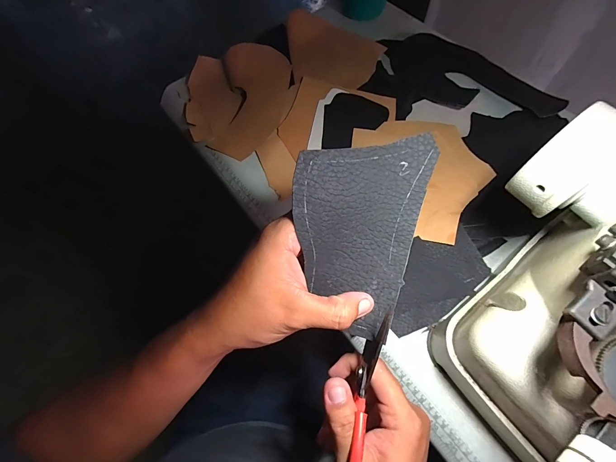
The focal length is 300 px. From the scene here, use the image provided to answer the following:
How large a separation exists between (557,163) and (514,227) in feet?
0.67

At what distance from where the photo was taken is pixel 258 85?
1.631 feet

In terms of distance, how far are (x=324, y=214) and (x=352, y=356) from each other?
13.8cm

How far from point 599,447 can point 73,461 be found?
37.9 centimetres

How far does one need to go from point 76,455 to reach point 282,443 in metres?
0.21

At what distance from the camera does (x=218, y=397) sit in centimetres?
46.4

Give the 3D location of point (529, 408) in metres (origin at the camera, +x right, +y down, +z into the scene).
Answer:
(0.171, 0.137, 0.233)

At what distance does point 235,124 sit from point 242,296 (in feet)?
1.17

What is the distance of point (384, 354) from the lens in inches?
13.71

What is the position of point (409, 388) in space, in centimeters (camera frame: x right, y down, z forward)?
(11.2, 17.4, 33.4)

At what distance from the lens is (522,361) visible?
0.24m

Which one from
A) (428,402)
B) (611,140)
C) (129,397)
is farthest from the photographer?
(428,402)

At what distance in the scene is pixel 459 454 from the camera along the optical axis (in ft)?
1.02

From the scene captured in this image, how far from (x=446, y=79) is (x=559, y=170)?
0.38 metres

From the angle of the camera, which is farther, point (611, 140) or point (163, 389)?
point (163, 389)

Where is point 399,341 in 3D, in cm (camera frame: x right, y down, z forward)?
(10.6, 12.8, 35.0)

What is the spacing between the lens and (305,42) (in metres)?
0.51

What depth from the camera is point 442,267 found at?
378 mm

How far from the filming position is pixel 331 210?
0.759 feet

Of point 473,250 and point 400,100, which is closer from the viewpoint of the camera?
point 473,250

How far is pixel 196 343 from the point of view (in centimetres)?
23.1

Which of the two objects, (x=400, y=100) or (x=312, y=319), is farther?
(x=400, y=100)

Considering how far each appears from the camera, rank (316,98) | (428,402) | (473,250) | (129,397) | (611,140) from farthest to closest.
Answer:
(316,98)
(473,250)
(428,402)
(129,397)
(611,140)
